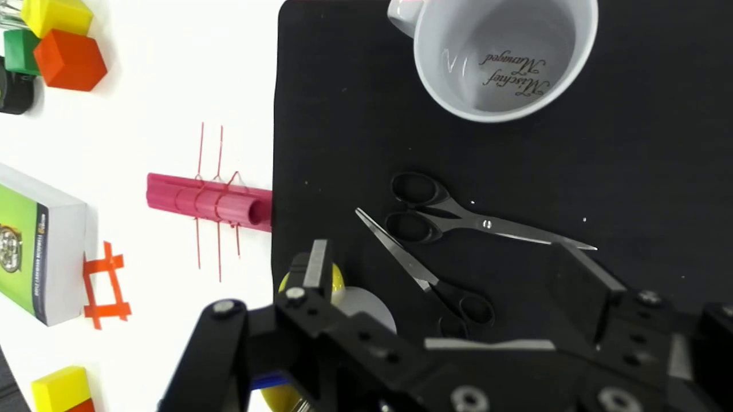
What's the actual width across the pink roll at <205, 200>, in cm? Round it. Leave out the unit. 4
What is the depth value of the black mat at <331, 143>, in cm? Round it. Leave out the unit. 38
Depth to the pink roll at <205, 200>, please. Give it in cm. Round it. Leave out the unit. 43
